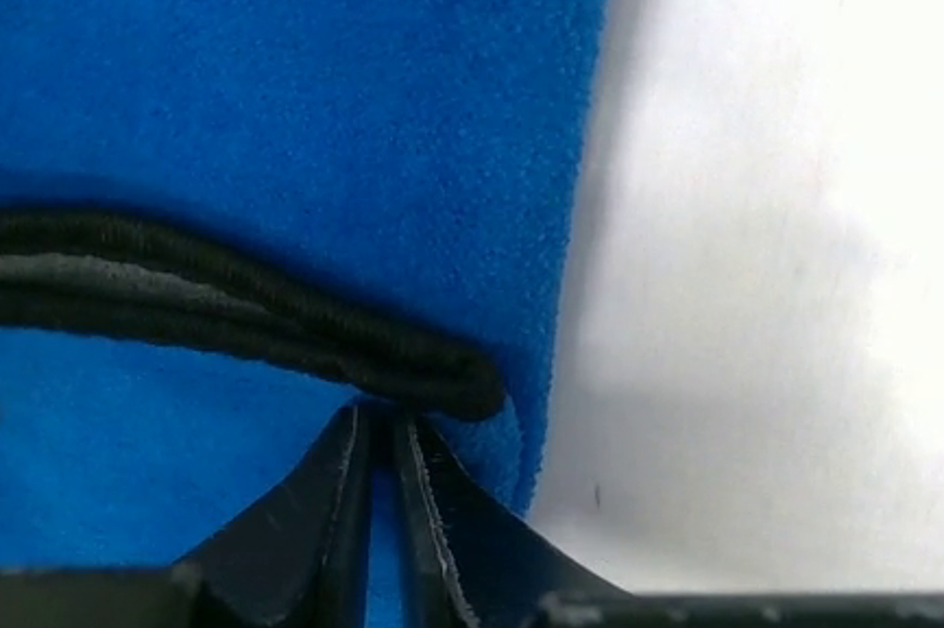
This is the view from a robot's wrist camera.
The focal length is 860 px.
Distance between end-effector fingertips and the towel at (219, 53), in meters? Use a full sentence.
Measured at the fingertips, my distance to the towel at (219, 53) is 0.068 m.

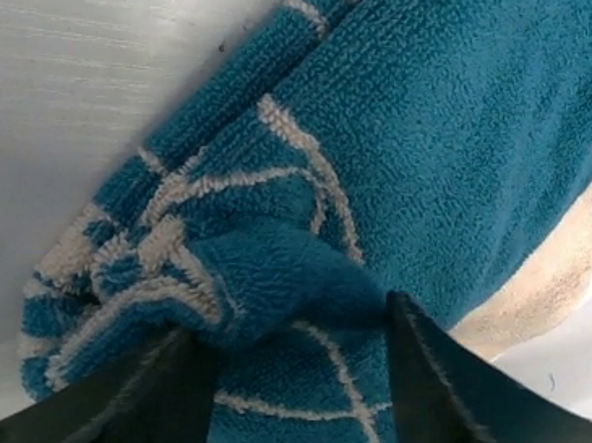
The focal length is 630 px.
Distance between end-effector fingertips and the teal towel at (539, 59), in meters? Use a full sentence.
Measured at the fingertips, my distance to the teal towel at (539, 59) is 0.085 m.

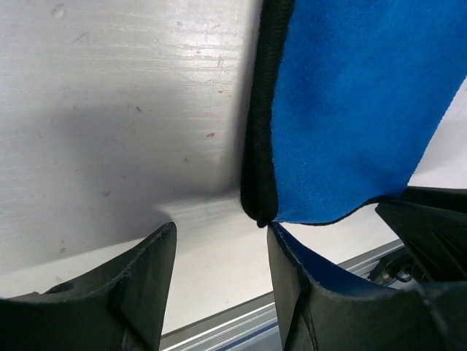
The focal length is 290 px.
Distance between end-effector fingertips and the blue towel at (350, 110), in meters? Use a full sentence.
Measured at the fingertips, my distance to the blue towel at (350, 110) is 0.091 m.

